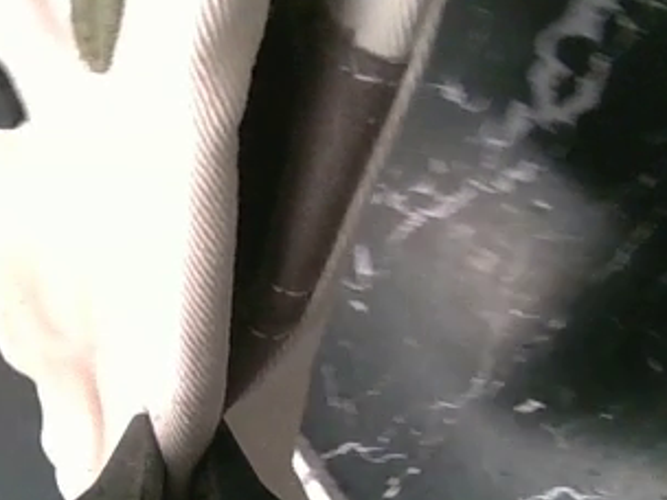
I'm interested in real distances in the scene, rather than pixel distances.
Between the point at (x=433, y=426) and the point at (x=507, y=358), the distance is 1.6 in.
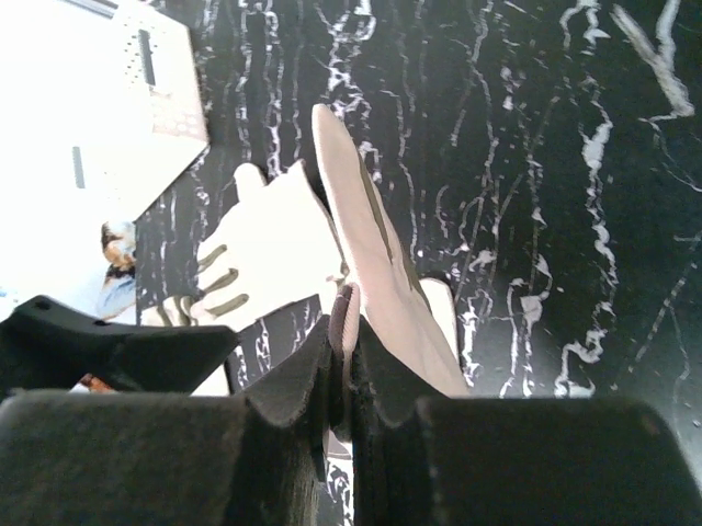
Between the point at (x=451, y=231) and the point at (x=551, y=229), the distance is 2.9 in.
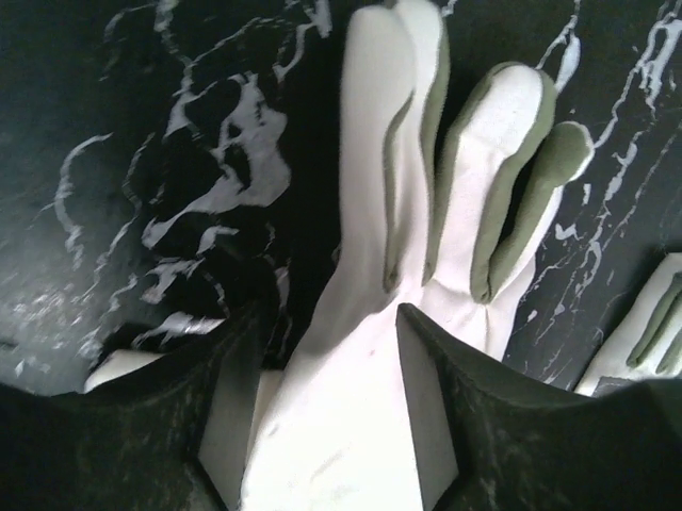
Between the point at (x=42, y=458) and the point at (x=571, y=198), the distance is 8.6 in.
